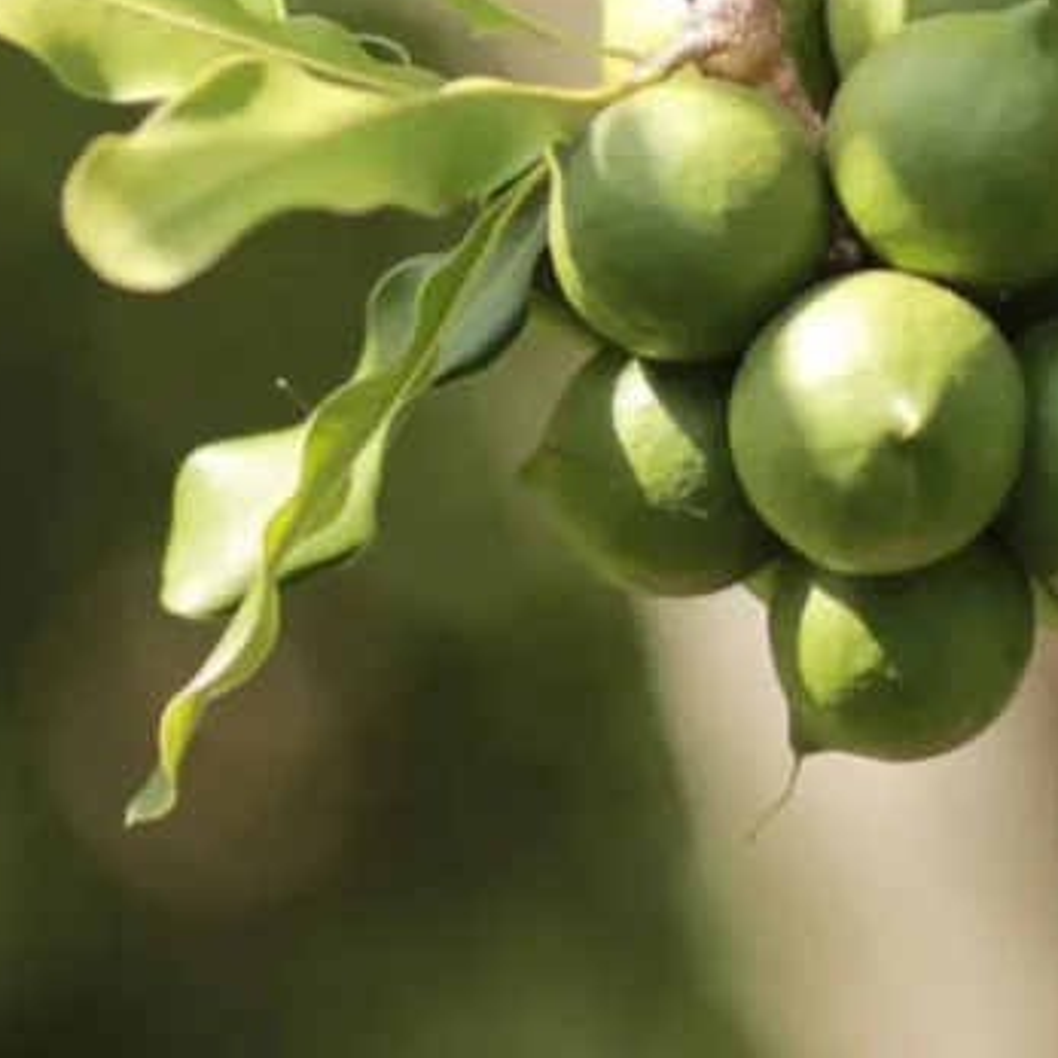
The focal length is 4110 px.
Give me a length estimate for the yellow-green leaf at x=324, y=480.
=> Best guess, 0.080 meters.
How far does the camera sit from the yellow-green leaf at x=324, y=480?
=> That's 0.427 meters.
